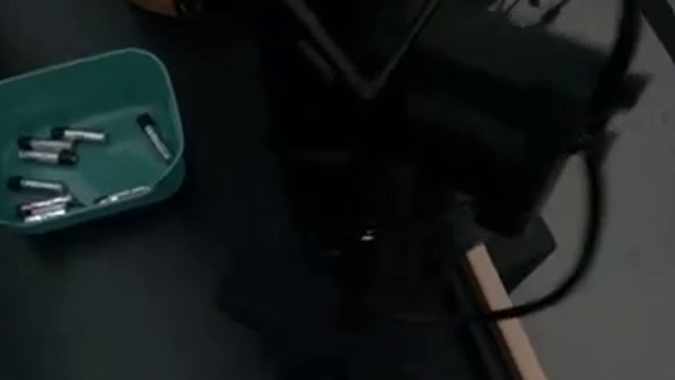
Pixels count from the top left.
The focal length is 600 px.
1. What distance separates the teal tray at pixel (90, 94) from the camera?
Approx. 451 mm
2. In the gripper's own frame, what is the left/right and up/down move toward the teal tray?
Left by 143 mm; up by 11 mm
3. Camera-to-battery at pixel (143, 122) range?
Approx. 462 mm
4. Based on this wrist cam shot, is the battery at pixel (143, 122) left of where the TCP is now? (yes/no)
Yes
